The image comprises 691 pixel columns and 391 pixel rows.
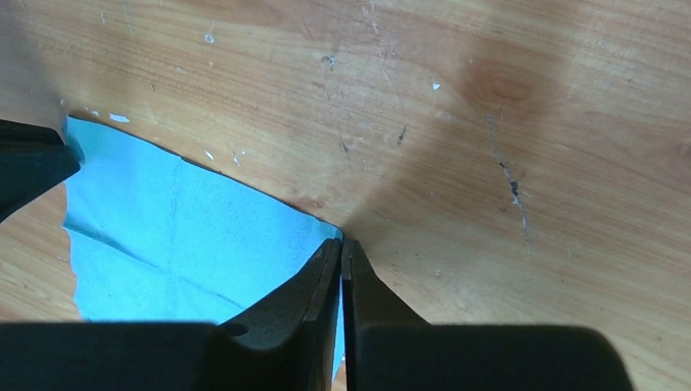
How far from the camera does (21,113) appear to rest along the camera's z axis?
0.178 meters

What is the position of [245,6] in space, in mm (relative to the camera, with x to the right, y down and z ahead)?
(-28, -53, 123)

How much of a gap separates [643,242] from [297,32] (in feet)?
0.362

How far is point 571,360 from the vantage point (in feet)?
0.102

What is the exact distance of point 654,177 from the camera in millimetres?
106

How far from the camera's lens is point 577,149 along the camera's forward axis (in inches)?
4.31

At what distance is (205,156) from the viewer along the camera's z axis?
155 mm

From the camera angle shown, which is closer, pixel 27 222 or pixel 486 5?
pixel 486 5

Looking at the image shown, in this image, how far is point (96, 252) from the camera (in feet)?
0.673

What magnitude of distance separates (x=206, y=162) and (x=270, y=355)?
121 mm

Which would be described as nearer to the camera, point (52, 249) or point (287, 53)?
point (287, 53)

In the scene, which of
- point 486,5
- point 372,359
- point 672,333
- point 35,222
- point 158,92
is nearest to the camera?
point 372,359

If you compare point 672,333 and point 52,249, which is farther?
point 52,249

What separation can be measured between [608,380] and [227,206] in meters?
0.146

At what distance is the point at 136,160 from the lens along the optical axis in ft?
0.551

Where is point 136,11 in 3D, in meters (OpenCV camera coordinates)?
(-0.065, -0.057, 0.136)

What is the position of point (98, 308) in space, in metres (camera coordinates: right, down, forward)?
(-0.128, 0.058, 0.230)

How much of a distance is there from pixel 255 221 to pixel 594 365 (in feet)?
0.459

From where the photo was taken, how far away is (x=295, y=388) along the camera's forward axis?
61 mm

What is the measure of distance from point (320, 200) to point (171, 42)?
0.068m

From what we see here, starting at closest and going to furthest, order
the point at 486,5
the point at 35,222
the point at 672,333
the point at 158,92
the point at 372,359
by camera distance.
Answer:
1. the point at 372,359
2. the point at 486,5
3. the point at 672,333
4. the point at 158,92
5. the point at 35,222

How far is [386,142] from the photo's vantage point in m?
0.127
